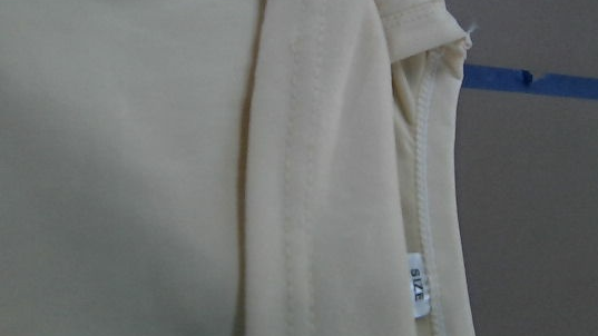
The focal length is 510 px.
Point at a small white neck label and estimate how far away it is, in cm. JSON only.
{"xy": [419, 280], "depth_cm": 16.9}
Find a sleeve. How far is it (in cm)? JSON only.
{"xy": [429, 45], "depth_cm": 18.9}
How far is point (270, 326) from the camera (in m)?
0.138
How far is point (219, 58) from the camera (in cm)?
15.4
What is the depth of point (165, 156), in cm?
13.7
